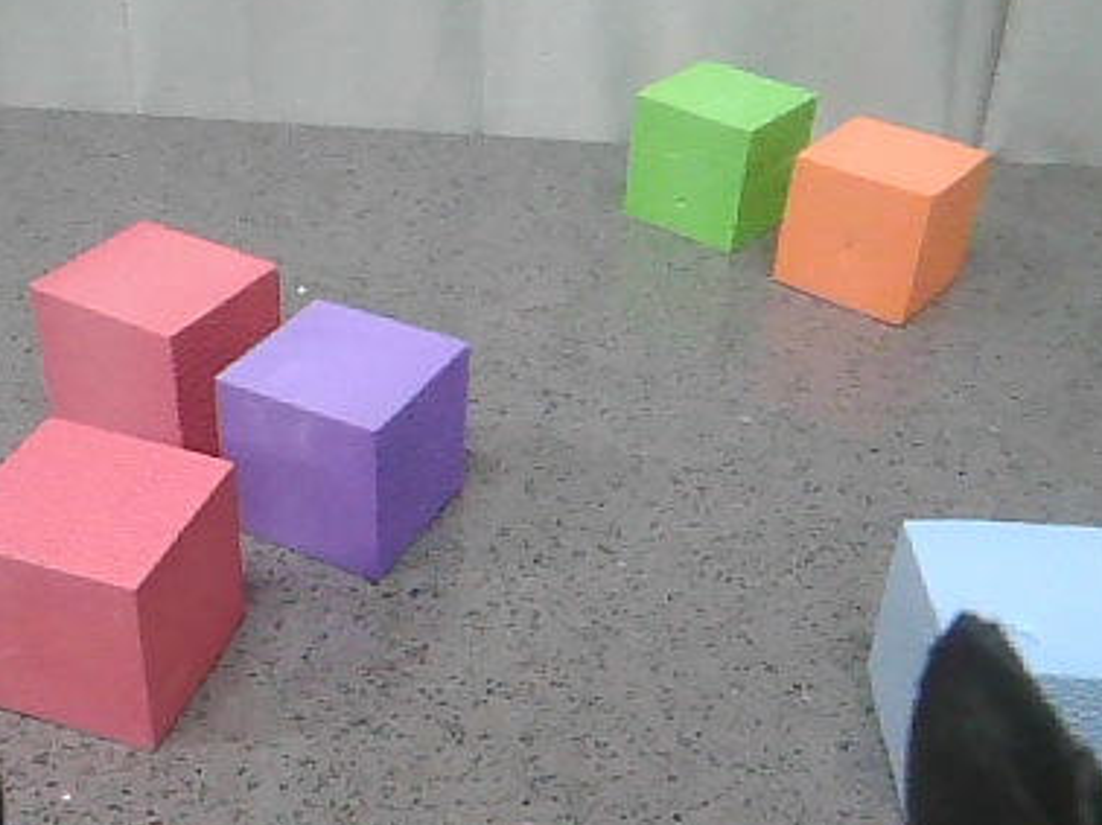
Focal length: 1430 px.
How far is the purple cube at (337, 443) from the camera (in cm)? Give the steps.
Physical size ≈ 8.2 cm
Edge pixels: (304, 553), (376, 316)
Apparent size = √((376 − 304)² + (553 − 316)²) = 248 px
Distance from the camera = focal length × physical size / apparent size = 1430 × 8.2 / 248 = 47.3 cm
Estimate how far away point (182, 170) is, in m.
0.708
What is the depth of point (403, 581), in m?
0.463
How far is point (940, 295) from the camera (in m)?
0.629
